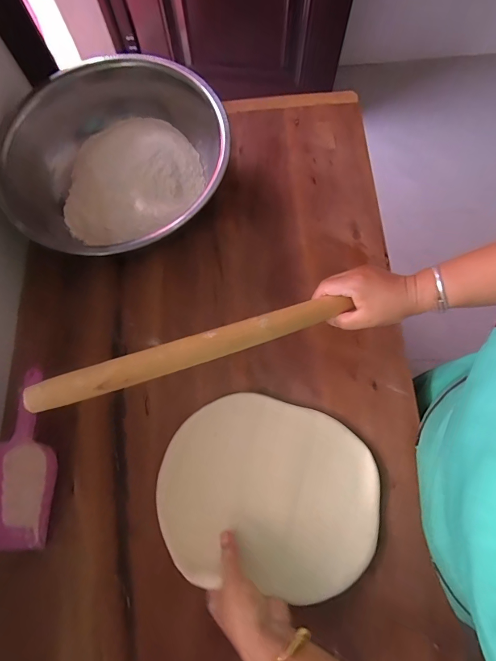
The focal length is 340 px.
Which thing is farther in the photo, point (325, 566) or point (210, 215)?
point (210, 215)

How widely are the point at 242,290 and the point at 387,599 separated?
1.492ft

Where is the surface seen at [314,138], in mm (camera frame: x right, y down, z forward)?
(122, -354, 641)

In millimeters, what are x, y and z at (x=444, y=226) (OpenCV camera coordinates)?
(837, -445, 1508)

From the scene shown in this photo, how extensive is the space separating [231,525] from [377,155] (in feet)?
5.274

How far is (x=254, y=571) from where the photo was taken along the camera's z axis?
0.408 metres

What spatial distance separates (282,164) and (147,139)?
0.780 ft

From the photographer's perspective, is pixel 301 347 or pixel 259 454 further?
pixel 301 347

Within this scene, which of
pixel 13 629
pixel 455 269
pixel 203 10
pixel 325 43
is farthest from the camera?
pixel 325 43

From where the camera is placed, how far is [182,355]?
346 mm

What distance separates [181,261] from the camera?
551mm

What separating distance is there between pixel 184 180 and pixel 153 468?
0.453 metres

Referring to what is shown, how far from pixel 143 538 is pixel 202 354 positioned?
0.965 feet

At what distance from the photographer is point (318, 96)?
0.645m

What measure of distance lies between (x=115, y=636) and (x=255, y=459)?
284 millimetres

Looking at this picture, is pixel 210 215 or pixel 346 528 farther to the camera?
pixel 210 215

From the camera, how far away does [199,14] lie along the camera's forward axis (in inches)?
45.61

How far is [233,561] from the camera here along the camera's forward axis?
395 mm

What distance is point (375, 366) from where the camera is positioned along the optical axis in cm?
51.7

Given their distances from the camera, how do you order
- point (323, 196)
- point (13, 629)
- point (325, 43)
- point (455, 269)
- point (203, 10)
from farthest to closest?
point (325, 43) → point (203, 10) → point (323, 196) → point (13, 629) → point (455, 269)

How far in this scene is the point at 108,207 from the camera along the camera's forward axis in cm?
55.8

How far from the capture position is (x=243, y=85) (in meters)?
1.415

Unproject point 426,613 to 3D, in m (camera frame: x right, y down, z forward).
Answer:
(0.217, 0.345, 0.431)
